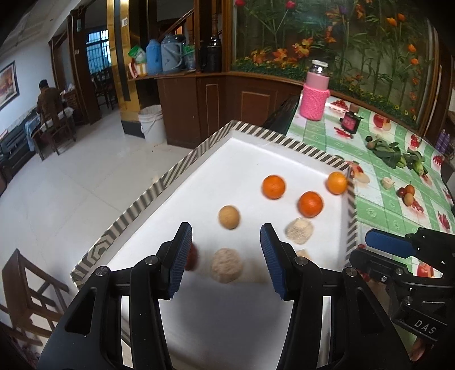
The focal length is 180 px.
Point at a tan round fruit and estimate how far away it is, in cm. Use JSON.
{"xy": [228, 217], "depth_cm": 17.7}
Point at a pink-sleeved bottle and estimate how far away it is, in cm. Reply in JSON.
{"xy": [315, 91], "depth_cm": 39.3}
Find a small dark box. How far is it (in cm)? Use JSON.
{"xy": [350, 123], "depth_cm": 40.7}
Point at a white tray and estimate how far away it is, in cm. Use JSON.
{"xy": [256, 154], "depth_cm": 28.8}
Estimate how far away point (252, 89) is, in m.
1.20
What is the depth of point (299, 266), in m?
0.07
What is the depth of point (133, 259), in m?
0.15
